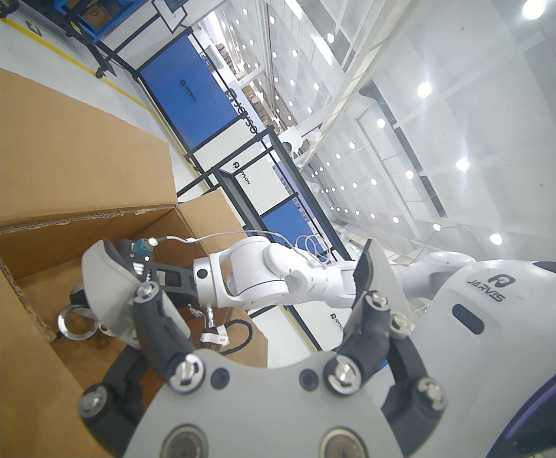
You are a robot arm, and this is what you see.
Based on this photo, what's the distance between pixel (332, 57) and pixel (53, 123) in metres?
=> 6.45
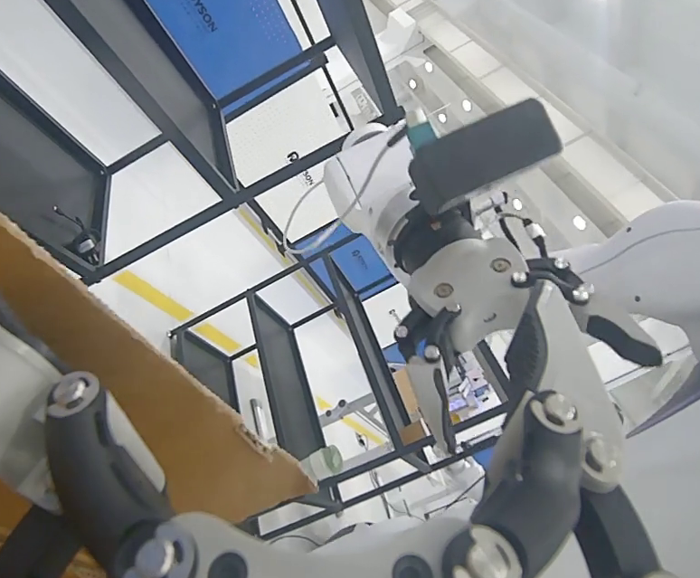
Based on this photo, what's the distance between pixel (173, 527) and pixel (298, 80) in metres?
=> 3.16
